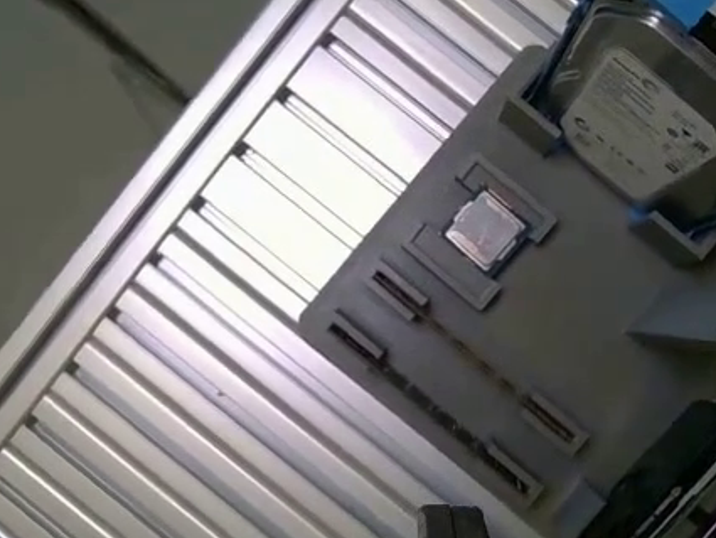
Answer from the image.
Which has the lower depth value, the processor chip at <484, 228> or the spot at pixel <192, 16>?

I'd say the processor chip at <484, 228>.

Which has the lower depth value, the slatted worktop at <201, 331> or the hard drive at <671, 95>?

I'd say the hard drive.

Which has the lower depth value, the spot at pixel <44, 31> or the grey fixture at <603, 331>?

I'd say the grey fixture at <603, 331>.

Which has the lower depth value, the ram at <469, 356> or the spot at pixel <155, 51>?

I'd say the ram at <469, 356>.

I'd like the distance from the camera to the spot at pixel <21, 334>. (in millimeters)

The spot at pixel <21, 334> sits about 392 millimeters away.

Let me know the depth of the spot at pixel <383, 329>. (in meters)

Around 0.365 meters.

